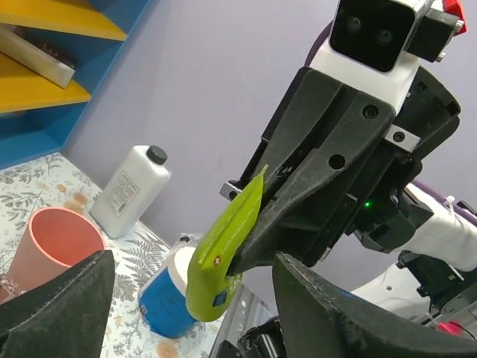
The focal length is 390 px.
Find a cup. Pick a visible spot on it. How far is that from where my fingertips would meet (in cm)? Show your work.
Where the fingertips would meet: at (193, 260), depth ≈ 14.9 cm
Cup: at (58, 239), depth ≈ 45.9 cm
Ahead = object depth - fingertip depth = 45.9 - 14.9 = 31.0 cm
Right of the fingertips ≈ -16.0 cm
Down from the fingertips ≈ 1.2 cm
Distance = √(ahead² + right² + down²) = √(31.0² + (-16.0)² + 1.2²) = 34.9 cm
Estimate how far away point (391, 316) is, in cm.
8.7
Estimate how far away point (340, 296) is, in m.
0.098
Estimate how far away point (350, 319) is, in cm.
8.3
